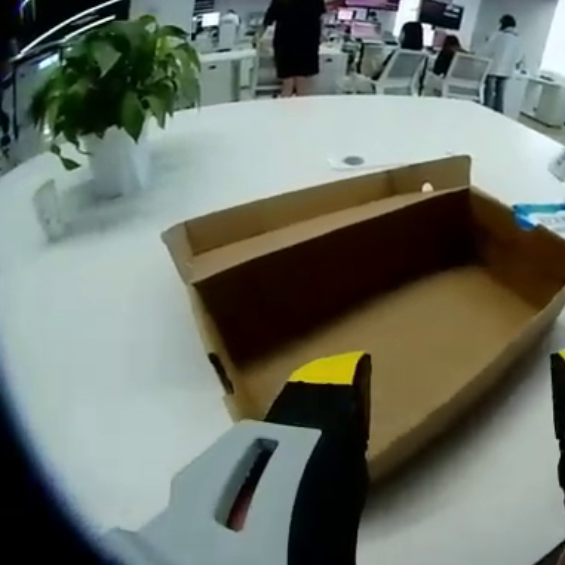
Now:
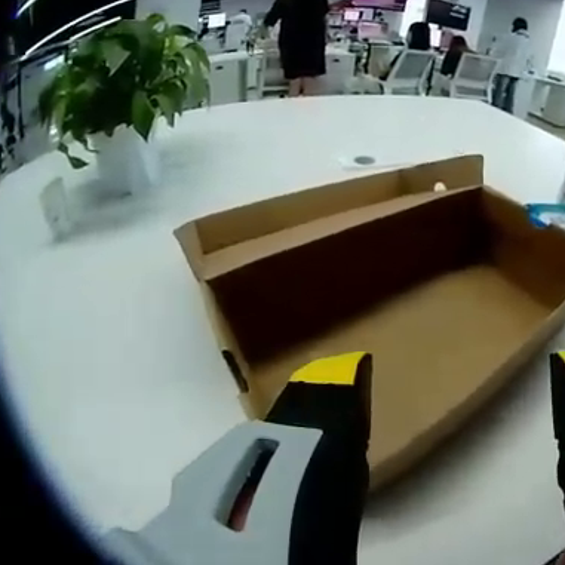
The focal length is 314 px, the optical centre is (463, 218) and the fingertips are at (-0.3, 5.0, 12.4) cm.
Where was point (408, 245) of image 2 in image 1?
[395, 246]
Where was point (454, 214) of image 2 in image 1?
[441, 215]
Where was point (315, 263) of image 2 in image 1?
[302, 264]
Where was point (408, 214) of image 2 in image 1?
[395, 215]
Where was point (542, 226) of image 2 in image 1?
[529, 227]
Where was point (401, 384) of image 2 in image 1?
[388, 385]
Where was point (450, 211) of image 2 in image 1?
[437, 212]
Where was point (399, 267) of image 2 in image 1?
[386, 268]
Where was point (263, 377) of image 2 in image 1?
[250, 378]
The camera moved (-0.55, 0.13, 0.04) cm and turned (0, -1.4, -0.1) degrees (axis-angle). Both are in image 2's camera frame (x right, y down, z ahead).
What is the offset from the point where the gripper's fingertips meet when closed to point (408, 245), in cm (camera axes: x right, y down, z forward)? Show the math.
Same point in image 1: (395, 246)
Lens distortion: small
Corrected for the turn = (395, 246) rotated by (0, 1.4, 0.1) degrees = (403, 246)
Disparity in x = 403 − 408 = -5 px, too small to triangulate
Estimated depth ≈ 29.7 cm
Right of the camera = (x − centre x) × depth / focal length = (408 − 463) × 29.7 / 314 = -5.2 cm
Down from the camera = (y − centre y) × depth / focal length = (245 − 218) × 29.7 / 314 = 2.6 cm
From the fingertips = (right, down, depth) − fingertips = (-5.2, 2.6, 29.7) − (-0.3, 5.0, 12.4) = (-4.9, -2.4, 17.3) cm
Between the fingers? no
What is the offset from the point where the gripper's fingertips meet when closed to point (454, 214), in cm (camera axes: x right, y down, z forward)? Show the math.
Same point in image 1: (441, 215)
Lens distortion: small
Corrected for the turn = (441, 215) rotated by (0, 1.4, 0.1) degrees = (449, 215)
Disparity in x = 449 − 454 = -5 px, too small to triangulate
Estimated depth ≈ 32.7 cm
Right of the camera = (x − centre x) × depth / focal length = (454 − 463) × 32.7 / 314 = -0.9 cm
Down from the camera = (y − centre y) × depth / focal length = (214 − 218) × 32.7 / 314 = -0.4 cm
From the fingertips = (right, down, depth) − fingertips = (-0.9, -0.4, 32.7) − (-0.3, 5.0, 12.4) = (-0.6, -5.4, 20.3) cm
Between the fingers? no
